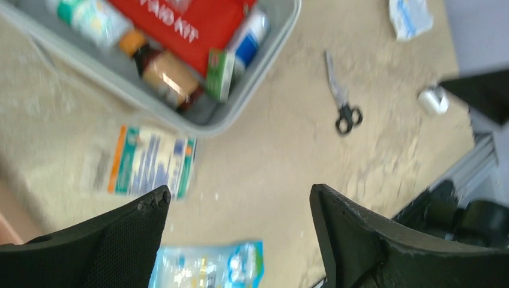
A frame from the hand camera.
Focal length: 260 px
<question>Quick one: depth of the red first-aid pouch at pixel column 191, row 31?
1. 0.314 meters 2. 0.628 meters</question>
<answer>1</answer>
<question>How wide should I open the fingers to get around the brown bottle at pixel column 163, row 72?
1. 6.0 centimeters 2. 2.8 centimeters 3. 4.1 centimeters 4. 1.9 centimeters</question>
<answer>3</answer>
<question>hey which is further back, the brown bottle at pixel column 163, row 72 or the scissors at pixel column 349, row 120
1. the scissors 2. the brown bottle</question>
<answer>1</answer>
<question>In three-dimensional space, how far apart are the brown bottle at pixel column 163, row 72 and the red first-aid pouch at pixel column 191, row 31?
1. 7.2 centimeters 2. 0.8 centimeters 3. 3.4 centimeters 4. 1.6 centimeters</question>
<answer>1</answer>
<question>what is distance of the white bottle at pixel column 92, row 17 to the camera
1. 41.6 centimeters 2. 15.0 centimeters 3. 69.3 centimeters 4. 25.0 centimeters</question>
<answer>4</answer>
